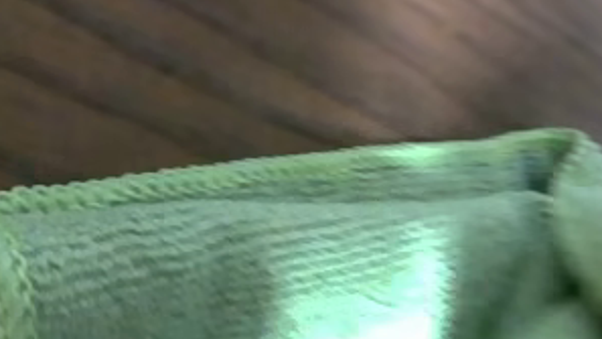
Question: Looking at this photo, what's the depth of point (x=521, y=53)?
[1] 2.8 inches [2] 6.4 inches [3] 4.2 inches [4] 9.6 inches
Answer: 2

Question: What's the range from the camera to point (x=69, y=273)?
[1] 6.1 inches [2] 3.7 inches
Answer: 2

Question: Distance of point (x=521, y=187) from the lens?
[1] 13.3 inches [2] 3.2 inches [3] 6.5 inches [4] 1.6 inches
Answer: 3

Question: Q: distance between point (x=288, y=100) and point (x=521, y=53)?
[1] 6.4 inches [2] 1.8 inches [3] 2.7 inches [4] 4.2 inches
Answer: 3

Question: Now determine: point (x=288, y=100) or point (x=49, y=15), which is farther from the camera?
[1] point (x=288, y=100) [2] point (x=49, y=15)
Answer: 1

